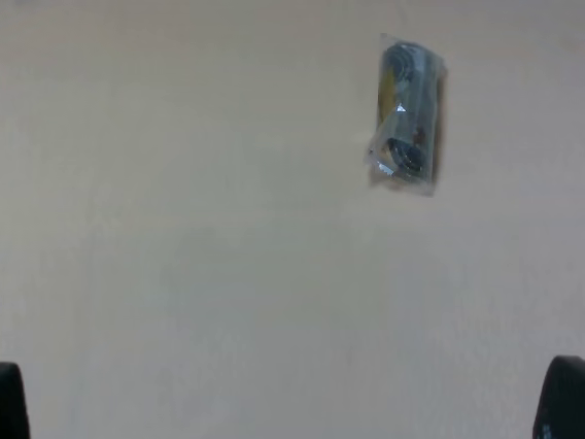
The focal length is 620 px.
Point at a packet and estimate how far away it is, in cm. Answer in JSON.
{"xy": [407, 115], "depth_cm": 42.4}
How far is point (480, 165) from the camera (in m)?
0.447
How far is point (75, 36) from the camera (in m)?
0.498
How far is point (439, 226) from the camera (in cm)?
42.4
